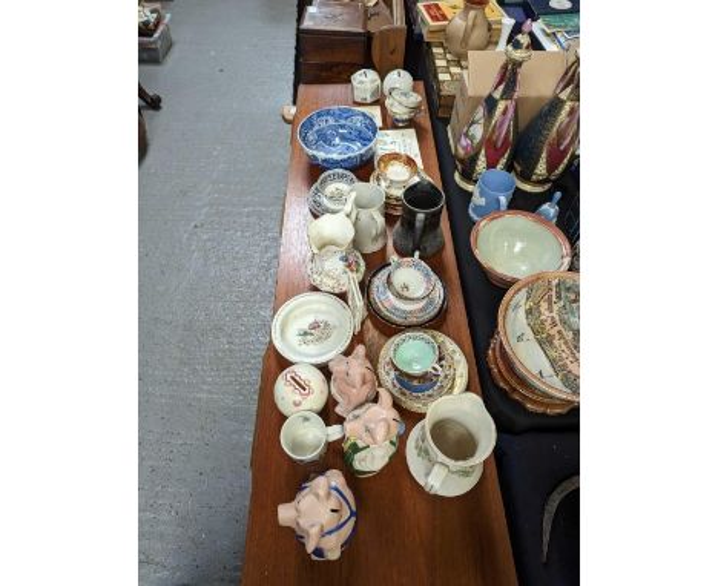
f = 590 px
- Of the decorative plate at (543, 333) and the tall ceramic vase at (493, 120), which one is farther from the camera?
- the tall ceramic vase
- What's the depth of the pink ceramic piggy bank at (321, 516) in this frame in inches?
- 35.7 in
- Which of the cardboard box at (528, 85) and the spot at pixel (226, 428) is the camera farther from?
- the spot at pixel (226, 428)
- Where along the depth axis is the spot at pixel (560, 316), counting from the camera in inches?
- 38.3 in
- Estimate how far the cardboard box at (528, 85) lies from the tall ceramic vase at (493, 120) in the physical scene. Use inches.
- 5.6 in
